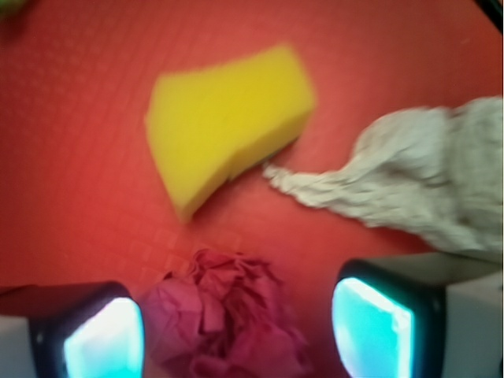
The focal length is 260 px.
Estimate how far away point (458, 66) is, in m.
0.109
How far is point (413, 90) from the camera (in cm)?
10.9
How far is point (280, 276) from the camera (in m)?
0.101
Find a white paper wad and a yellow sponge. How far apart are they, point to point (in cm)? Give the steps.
White paper wad: pixel (425, 185), depth ≈ 9.4 cm
Yellow sponge: pixel (228, 126), depth ≈ 7.7 cm
Difference in the image plane ≈ 7.5 cm
Depth difference = 9.4 - 7.7 = 1.7 cm
Straight-line distance = sqrt(difference in the image plane^2 + depth difference^2) = sqrt(7.5^2 + 1.7^2) = 7.7 cm
